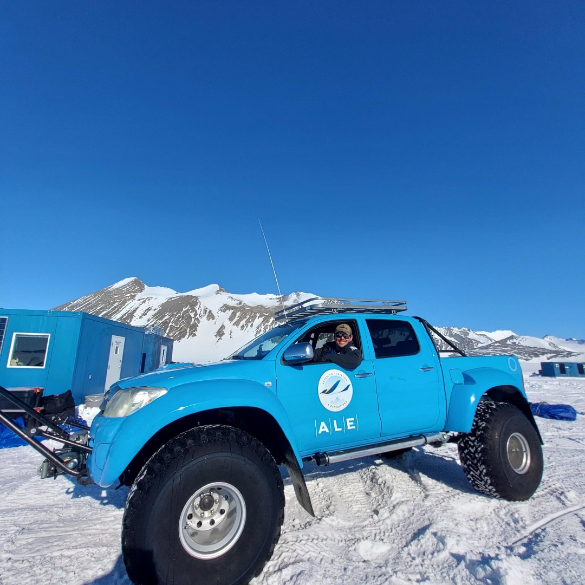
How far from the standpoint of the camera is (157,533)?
2215 millimetres

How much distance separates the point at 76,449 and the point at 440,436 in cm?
372

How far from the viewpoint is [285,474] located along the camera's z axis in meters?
4.82

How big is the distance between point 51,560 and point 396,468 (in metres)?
4.21

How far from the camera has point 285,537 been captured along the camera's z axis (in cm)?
310

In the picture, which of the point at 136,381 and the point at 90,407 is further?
the point at 90,407

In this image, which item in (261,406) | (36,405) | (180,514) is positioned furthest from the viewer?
(36,405)

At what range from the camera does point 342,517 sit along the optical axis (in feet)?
11.6

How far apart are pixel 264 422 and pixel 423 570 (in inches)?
65.9

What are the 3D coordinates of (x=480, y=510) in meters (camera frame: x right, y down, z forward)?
(2.01, 2.34, 3.62)

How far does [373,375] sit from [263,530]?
177 cm

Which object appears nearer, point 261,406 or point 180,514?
point 180,514

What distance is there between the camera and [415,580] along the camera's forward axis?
250 centimetres

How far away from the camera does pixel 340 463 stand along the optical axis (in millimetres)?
5594

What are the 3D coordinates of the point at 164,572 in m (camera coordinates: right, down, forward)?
(-0.82, 1.80, 2.17)

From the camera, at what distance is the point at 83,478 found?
305 cm

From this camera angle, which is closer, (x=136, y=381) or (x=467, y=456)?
(x=136, y=381)

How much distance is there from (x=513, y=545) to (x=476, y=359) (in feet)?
6.83

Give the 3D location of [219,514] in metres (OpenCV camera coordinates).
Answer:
(-0.56, 1.70, 2.58)

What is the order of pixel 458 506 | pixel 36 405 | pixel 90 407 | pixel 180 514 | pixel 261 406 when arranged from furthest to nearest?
1. pixel 90 407
2. pixel 36 405
3. pixel 458 506
4. pixel 261 406
5. pixel 180 514

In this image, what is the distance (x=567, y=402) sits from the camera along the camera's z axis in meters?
12.3

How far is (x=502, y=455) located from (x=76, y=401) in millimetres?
12722

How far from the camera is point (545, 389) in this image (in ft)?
54.6
